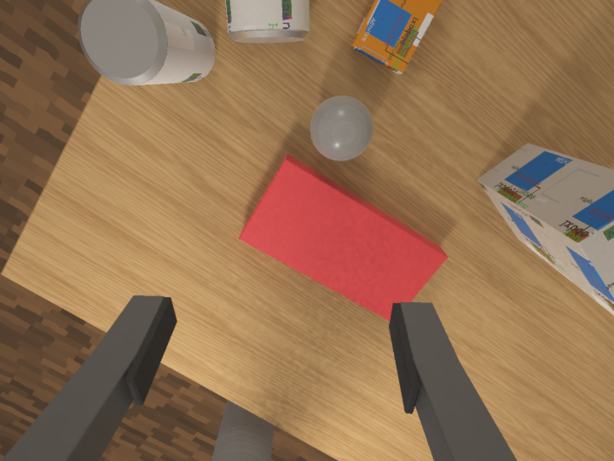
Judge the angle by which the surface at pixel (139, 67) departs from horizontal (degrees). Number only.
0

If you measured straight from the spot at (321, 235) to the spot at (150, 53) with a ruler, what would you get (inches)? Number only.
8.6

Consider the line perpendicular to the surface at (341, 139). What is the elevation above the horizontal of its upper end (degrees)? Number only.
78

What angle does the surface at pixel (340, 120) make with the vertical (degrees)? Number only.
68

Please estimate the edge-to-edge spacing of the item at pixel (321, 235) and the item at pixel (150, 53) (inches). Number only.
4.0

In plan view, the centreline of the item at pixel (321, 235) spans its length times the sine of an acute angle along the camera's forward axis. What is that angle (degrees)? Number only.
31

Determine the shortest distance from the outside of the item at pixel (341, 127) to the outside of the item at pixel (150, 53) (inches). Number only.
3.9

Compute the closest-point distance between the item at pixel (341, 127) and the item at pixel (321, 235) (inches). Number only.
0.8

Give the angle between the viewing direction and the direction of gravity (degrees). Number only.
22

